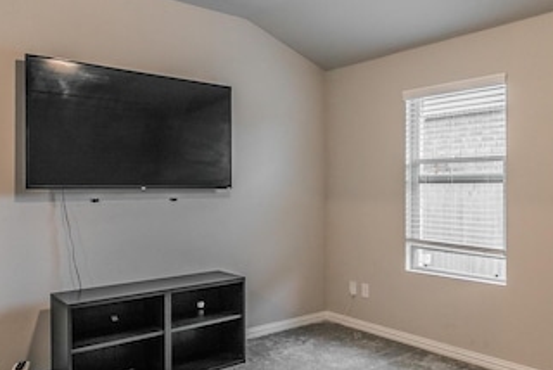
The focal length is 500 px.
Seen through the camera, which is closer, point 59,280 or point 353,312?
point 59,280

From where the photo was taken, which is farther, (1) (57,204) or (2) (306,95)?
(2) (306,95)

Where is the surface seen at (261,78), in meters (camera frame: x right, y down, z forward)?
(-0.09, -0.90, 4.30)

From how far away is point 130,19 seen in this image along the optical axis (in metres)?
3.68

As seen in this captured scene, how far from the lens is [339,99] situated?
15.0 ft

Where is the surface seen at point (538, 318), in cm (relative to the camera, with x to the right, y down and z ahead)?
(170, 87, 299)

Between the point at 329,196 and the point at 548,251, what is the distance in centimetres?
218

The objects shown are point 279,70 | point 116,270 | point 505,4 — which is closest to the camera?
point 505,4

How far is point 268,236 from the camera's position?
172 inches

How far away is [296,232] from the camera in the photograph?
4533 millimetres

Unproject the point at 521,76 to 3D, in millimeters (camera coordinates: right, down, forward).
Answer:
(1634, -721, 3098)

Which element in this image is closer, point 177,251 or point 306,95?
point 177,251

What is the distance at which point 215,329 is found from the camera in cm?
386

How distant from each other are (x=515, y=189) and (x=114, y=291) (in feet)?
8.83

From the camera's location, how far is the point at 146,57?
12.3 feet

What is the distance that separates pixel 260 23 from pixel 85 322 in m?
2.59

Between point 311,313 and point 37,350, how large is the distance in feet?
7.26

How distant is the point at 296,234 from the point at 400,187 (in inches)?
42.4

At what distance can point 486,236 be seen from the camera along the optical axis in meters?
3.37

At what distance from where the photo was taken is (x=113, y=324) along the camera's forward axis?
11.4 ft

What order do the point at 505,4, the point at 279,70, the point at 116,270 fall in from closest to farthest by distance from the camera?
the point at 505,4 < the point at 116,270 < the point at 279,70

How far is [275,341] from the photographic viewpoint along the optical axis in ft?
13.4

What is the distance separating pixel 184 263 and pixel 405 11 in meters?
2.45
